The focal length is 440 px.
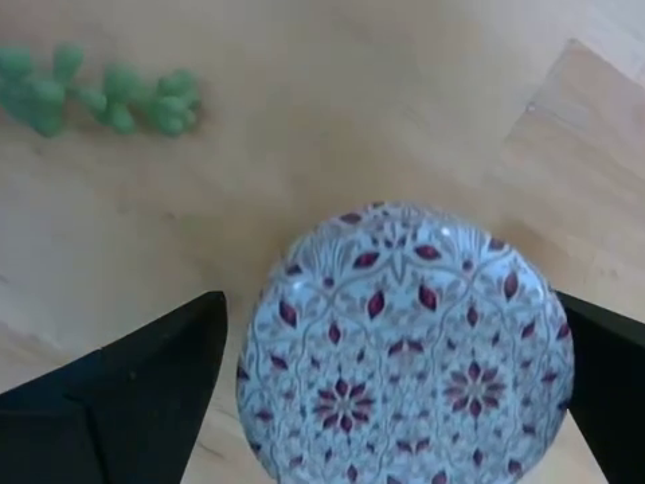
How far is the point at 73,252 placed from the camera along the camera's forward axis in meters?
0.113

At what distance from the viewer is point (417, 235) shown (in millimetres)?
70

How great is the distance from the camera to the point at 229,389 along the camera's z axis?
0.120m

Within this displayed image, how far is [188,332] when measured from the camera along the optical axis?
8.6 centimetres

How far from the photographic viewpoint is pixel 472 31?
0.328 ft

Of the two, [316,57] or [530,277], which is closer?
[530,277]

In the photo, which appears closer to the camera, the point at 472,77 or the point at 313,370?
the point at 313,370

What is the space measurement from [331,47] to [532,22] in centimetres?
4.8

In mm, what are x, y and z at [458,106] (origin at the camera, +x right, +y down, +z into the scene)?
(33, -33, 104)

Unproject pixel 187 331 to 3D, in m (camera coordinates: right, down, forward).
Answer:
(-0.026, 0.017, 0.085)

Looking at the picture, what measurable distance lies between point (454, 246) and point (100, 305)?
0.092 meters

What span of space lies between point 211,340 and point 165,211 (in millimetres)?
35

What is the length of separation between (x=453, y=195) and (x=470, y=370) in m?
0.050

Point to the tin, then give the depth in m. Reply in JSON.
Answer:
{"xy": [406, 342], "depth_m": 0.071}

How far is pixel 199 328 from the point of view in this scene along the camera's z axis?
90mm

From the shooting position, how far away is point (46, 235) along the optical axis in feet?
0.367

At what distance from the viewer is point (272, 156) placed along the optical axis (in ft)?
0.351
